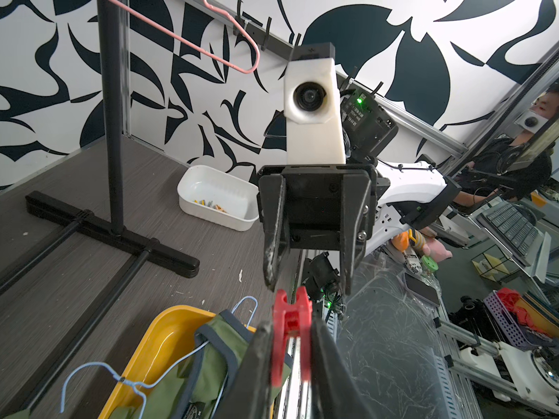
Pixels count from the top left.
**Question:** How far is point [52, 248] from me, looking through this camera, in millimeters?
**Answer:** 484 millimeters

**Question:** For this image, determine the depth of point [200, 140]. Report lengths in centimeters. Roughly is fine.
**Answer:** 82 centimeters

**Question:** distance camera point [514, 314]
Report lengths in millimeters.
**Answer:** 1097 millimeters

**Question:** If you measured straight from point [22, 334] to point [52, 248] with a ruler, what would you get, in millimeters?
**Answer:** 143 millimeters

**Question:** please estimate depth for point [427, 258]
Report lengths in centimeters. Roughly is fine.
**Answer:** 93 centimeters

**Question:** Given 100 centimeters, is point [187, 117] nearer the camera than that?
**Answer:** yes

